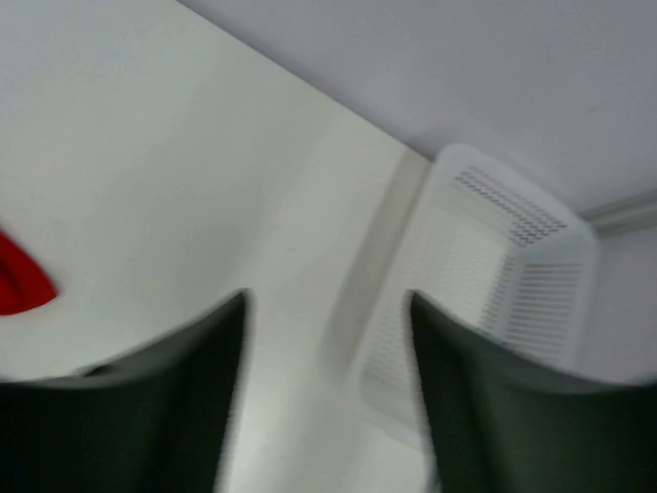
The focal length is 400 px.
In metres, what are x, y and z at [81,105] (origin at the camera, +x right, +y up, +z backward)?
(-0.304, 0.174, -0.479)

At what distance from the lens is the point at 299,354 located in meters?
0.492

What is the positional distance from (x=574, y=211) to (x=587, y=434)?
62.2 cm

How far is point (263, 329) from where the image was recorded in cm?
48.6

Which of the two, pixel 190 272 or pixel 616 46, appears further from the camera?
pixel 190 272

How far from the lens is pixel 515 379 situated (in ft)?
0.228

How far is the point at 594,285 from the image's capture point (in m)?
0.516

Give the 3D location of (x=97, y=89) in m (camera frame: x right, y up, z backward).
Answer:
(-0.290, 0.196, -0.488)

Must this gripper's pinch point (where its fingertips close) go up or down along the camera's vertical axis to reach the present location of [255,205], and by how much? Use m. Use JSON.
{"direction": "up", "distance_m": 0.072}

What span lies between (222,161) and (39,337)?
282 mm

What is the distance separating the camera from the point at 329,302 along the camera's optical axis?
516 millimetres

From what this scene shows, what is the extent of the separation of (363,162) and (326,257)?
15.0 centimetres

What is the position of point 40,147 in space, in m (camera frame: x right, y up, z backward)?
(-0.337, 0.117, -0.457)

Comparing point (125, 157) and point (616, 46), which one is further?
point (125, 157)

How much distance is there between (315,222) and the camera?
1.750 ft

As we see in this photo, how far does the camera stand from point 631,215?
504 millimetres

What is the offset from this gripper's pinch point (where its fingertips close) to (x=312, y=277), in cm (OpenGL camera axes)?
(-2.5, -2.0, -36.7)

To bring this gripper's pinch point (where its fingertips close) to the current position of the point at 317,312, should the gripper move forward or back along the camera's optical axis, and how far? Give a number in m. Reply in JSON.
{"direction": "forward", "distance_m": 0.360}

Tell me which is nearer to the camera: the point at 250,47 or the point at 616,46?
the point at 616,46

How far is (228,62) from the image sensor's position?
54.5 cm

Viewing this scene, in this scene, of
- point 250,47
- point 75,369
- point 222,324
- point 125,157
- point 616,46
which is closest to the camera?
point 222,324

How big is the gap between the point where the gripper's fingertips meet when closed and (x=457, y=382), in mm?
68

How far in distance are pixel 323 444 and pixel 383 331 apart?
0.511 feet

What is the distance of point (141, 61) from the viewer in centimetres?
51.0

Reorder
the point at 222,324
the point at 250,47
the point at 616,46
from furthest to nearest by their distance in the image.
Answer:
1. the point at 250,47
2. the point at 616,46
3. the point at 222,324

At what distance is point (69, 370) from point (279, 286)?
0.243 meters

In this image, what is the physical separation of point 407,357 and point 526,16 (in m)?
0.404
